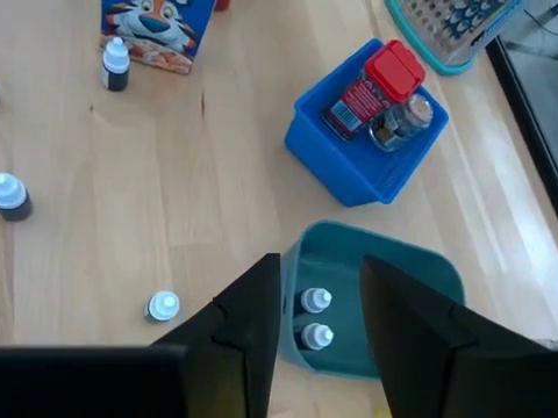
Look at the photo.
> Next: overall length of the red-capped jar @ (390,79). Roughly is fine. Spell it out.
ten centimetres
